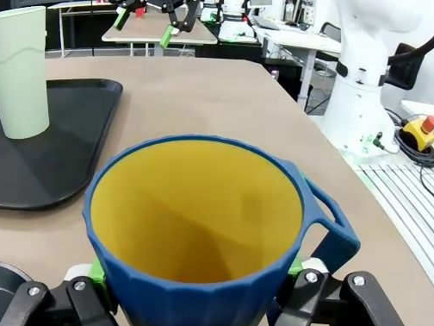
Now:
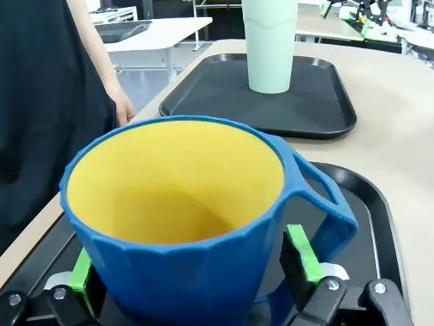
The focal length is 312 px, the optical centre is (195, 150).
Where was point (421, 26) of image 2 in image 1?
[290, 23]
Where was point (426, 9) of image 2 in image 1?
[302, 6]
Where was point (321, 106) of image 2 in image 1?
[68, 154]
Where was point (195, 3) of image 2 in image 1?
[60, 10]
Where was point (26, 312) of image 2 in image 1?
on the gripper
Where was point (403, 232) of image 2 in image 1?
out of view
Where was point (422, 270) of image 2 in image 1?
out of view
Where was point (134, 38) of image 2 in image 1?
out of view
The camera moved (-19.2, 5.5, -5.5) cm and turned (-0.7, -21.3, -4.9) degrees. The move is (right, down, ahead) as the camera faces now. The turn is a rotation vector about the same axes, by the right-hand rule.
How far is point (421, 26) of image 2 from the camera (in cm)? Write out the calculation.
Same point in image 1: (290, 23)
Lens distortion: too large to triangulate
Estimated depth ≈ 200.8 cm
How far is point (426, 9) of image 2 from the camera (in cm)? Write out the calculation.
Same point in image 1: (302, 6)
Lens distortion: too large to triangulate
Estimated depth ≈ 346.5 cm
